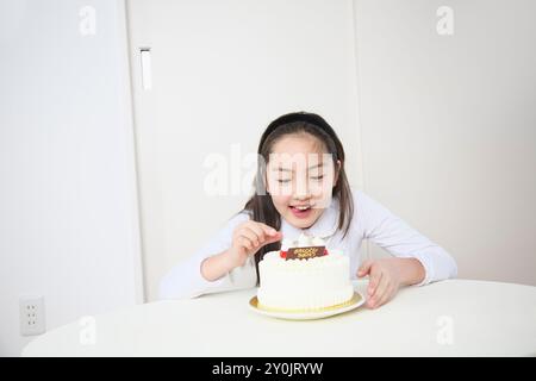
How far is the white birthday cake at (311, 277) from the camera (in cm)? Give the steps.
Opposite edges: (258, 272), (350, 272)
True span ≈ 16.3 cm
Apparent span = 350 - 258 = 92 px
Focal length ≈ 480 px
Depth = focal length * true span / apparent span = 480 * 16.3 / 92 = 85.0 cm
